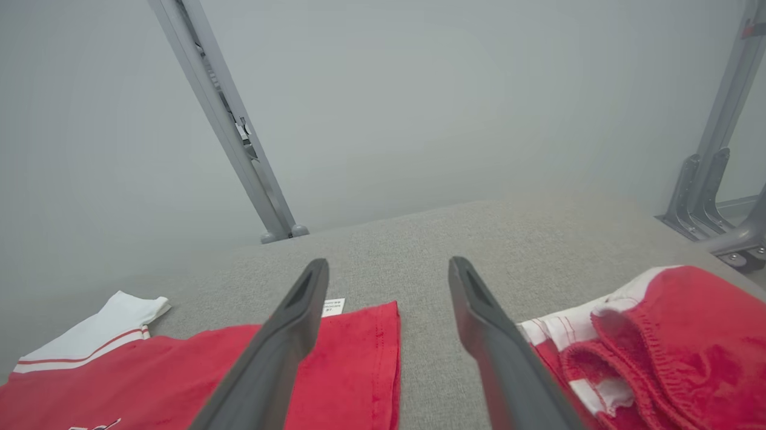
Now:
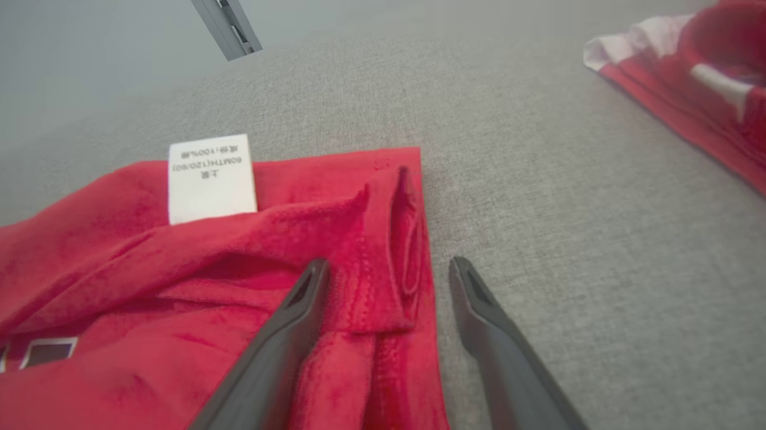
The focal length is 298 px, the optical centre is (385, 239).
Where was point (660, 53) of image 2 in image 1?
[558, 348]
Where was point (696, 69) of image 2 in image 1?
[572, 384]
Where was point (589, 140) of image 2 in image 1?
hidden
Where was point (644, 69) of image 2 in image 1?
[551, 355]
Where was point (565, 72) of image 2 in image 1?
hidden
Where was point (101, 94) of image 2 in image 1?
[143, 231]
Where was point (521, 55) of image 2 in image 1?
hidden
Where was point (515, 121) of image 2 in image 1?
[468, 389]
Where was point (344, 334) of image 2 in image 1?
out of view
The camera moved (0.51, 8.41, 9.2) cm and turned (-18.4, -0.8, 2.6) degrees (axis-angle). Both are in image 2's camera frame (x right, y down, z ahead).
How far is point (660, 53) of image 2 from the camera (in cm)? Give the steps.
Match in image 1: (558, 348)
Lens distortion: too large to triangulate
Depth by eye ≈ 12.4 cm
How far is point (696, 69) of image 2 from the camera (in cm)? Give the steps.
Match in image 1: (572, 384)
Lens distortion: too large to triangulate
Depth by eye ≈ 10.2 cm
